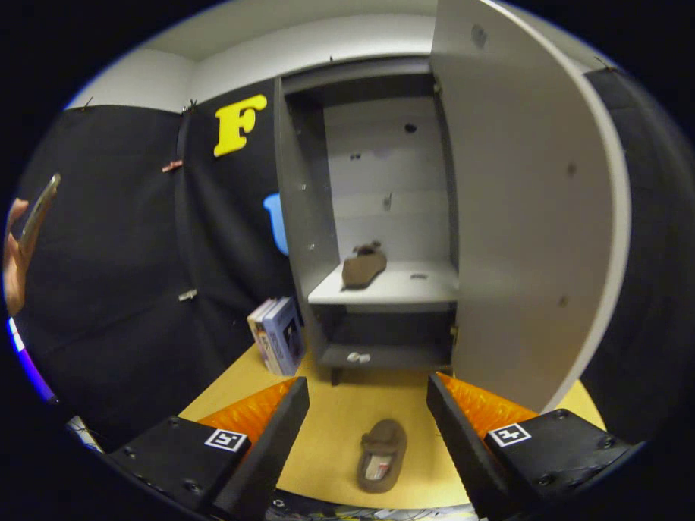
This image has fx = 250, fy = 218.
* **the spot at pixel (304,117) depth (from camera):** 57 centimeters.
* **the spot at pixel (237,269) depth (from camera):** 98 centimeters.
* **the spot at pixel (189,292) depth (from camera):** 100 centimeters.
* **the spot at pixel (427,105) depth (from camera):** 59 centimeters.
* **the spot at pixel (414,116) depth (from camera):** 62 centimeters.
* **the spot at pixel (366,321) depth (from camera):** 77 centimeters.
